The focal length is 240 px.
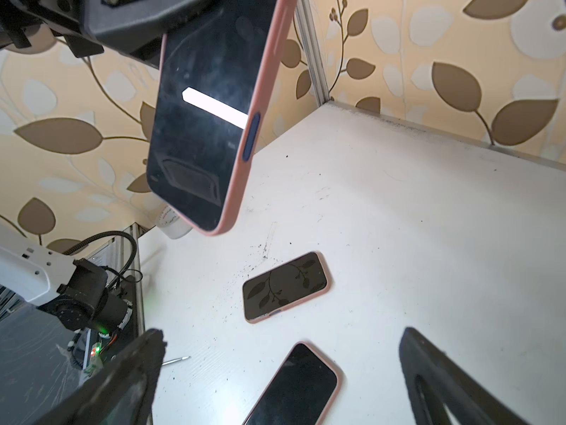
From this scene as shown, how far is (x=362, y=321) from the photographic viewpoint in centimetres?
33.6

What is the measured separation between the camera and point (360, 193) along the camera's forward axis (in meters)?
0.486

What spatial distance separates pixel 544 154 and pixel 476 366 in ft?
1.220

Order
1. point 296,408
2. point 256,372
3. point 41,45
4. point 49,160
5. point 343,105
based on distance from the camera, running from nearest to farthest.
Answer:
point 296,408
point 256,372
point 41,45
point 49,160
point 343,105

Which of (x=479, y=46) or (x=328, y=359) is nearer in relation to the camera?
(x=328, y=359)

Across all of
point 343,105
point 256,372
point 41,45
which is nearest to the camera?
point 256,372

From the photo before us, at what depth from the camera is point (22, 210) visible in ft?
1.881

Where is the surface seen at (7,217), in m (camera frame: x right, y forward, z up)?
(-0.666, 0.567, -0.010)

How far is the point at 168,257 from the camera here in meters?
0.571

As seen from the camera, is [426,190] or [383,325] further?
[426,190]

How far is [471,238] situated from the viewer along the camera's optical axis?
13.97 inches

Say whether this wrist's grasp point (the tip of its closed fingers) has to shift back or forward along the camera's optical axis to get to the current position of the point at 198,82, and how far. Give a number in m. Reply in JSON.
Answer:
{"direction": "forward", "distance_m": 0.022}

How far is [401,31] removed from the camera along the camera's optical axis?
0.491 metres

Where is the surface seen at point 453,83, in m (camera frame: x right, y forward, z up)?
(0.334, 0.467, 0.238)

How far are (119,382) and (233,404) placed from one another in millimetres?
325

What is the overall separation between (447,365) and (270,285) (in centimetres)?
35.3

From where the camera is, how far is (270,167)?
65.9 cm

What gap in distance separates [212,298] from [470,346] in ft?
1.270

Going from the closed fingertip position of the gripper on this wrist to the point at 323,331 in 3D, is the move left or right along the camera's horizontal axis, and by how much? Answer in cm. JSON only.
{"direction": "right", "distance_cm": 6.0}

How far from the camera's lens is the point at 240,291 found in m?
0.437

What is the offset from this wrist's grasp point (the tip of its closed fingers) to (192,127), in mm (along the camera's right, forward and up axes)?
(-44, 27, 90)

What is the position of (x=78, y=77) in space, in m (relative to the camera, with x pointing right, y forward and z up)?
(-0.455, 0.514, 0.281)

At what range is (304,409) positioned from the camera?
0.960 ft

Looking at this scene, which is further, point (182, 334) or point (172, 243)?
point (172, 243)

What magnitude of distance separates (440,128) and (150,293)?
73.0 centimetres

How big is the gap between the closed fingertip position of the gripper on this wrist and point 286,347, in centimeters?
28.9

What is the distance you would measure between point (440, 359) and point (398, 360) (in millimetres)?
268
